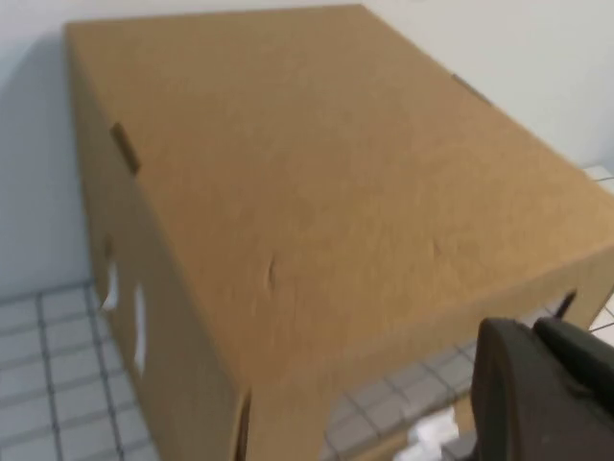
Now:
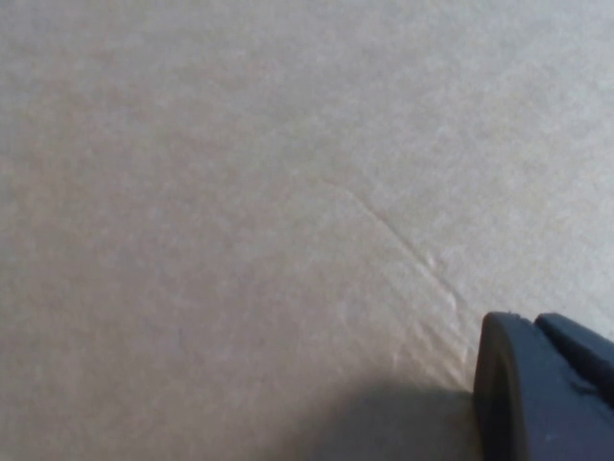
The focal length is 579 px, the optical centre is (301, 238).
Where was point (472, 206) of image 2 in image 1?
[395, 203]
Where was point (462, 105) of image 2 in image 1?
[401, 171]
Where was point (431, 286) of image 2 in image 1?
[371, 225]
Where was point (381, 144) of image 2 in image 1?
[361, 179]
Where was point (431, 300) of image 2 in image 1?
[370, 229]
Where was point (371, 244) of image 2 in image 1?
[350, 209]
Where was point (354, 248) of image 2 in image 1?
[342, 209]
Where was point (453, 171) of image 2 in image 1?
[390, 191]
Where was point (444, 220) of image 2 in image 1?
[382, 206]
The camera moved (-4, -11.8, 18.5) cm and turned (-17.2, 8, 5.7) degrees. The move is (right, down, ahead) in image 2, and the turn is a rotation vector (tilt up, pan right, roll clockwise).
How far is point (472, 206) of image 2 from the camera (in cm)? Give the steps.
Match in image 1: (395, 203)
Lens distortion: small
Corrected for the turn = (395, 203) rotated by (17.2, -8, -5.7) degrees = (303, 16)
Shift in y = 16 − 206 = -190 px
Pixels from centre = 16 − 238 = -222 px
Depth = (focal length × move down − pixels from centre × move ahead) / shift = (579 × (-11.8) − (-222) × 18.5) / (-190) = (-6832.2 − (-4107)) / (-190) = -2725.2 / (-190) = 14.3 cm
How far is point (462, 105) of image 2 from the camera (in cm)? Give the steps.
Match in image 1: (401, 171)
Lens distortion: small
Corrected for the turn = (401, 171) rotated by (17.2, -8, -5.7) degrees = (307, -22)
Shift in x = 307 − 462 = -155 px
Pixels from centre = 307 − 301 = 6 px
Depth = (focal length × move right − pixels from centre × move ahead) / shift = (579 × (-4) − 6 × 18.5) / (-155) = (-2316 − 111) / (-155) = -2427 / (-155) = 15.7 cm
